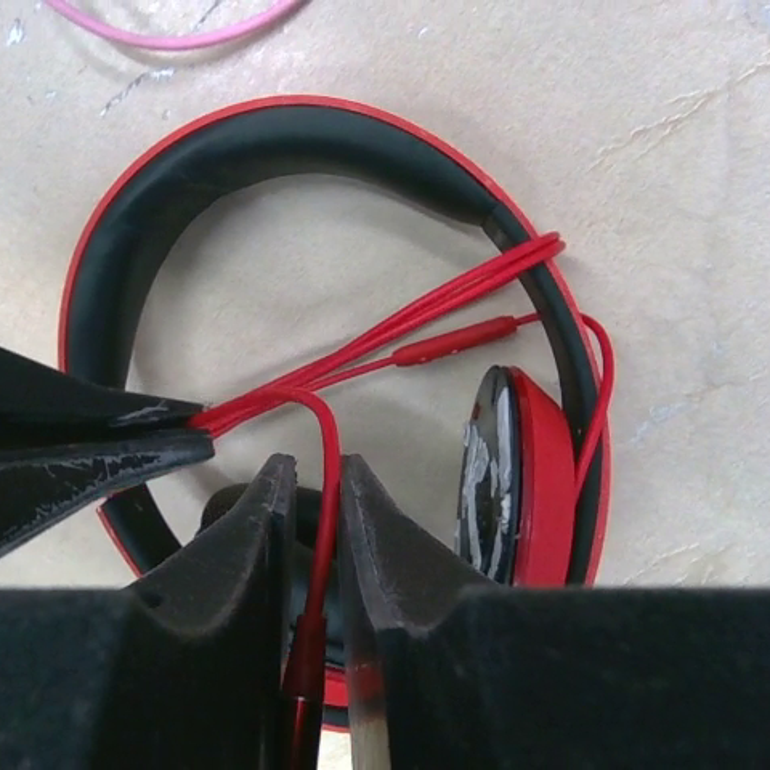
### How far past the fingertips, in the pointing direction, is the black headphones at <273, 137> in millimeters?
99 millimetres

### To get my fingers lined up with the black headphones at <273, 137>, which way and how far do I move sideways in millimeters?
left by 12 millimetres

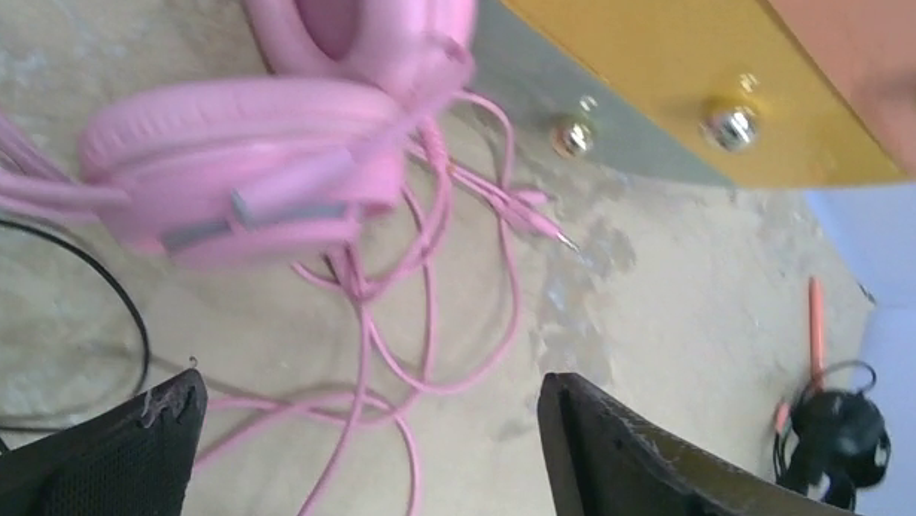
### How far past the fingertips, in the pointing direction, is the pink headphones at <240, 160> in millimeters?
58 millimetres

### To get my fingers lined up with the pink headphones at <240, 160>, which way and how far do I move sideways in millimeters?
left by 40 millimetres

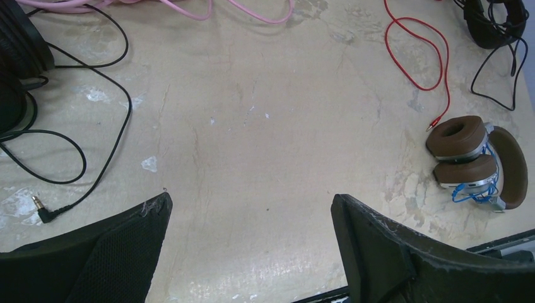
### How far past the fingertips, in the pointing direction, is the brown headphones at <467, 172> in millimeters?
161 millimetres

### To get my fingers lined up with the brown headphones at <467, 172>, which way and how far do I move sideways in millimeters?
right by 291 millimetres

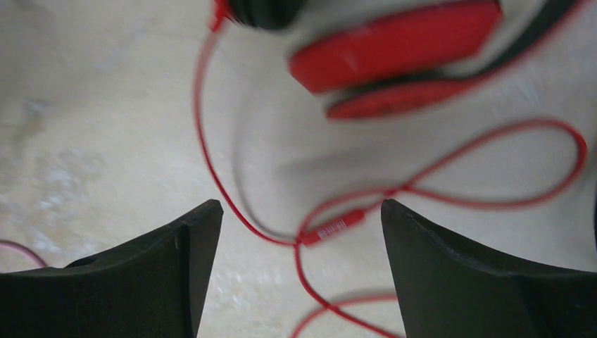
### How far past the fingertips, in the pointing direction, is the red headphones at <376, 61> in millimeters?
12 millimetres

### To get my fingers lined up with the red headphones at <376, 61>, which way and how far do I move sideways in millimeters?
right by 26 millimetres

